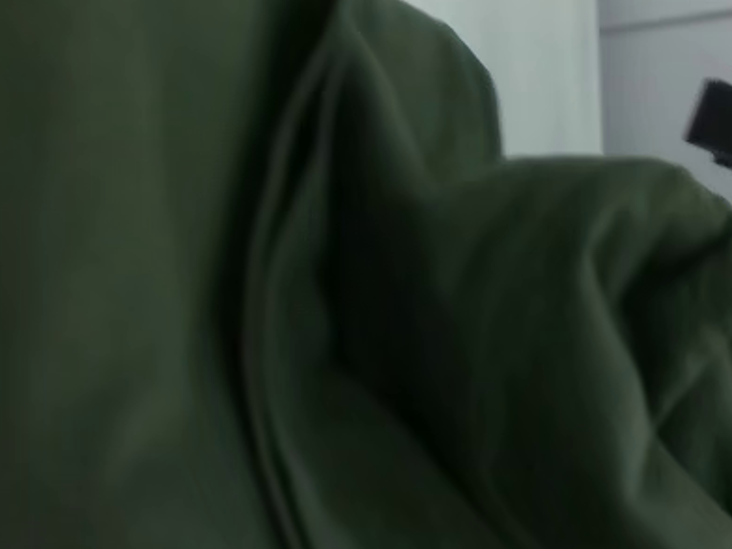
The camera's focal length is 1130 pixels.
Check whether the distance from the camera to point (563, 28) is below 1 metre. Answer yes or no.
yes
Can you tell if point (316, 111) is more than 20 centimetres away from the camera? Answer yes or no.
yes
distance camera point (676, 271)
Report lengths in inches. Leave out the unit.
10.5
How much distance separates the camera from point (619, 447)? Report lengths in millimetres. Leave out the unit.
251
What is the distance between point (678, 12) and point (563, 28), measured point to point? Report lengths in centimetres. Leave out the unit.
12.5
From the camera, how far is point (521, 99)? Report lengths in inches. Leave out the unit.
21.1
